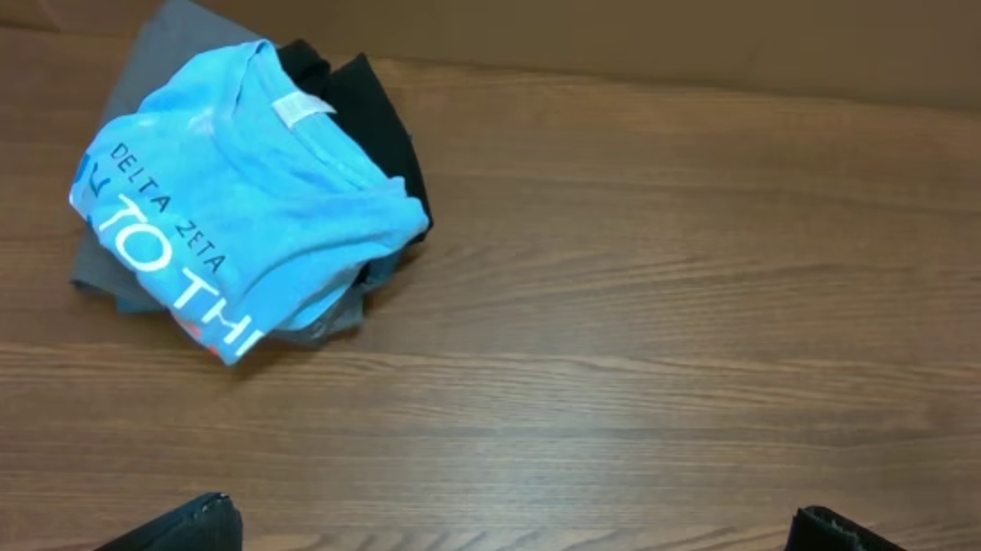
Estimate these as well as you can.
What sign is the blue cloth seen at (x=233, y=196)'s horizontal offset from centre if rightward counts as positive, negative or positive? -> negative
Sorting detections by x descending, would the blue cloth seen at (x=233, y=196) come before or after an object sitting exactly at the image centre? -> after
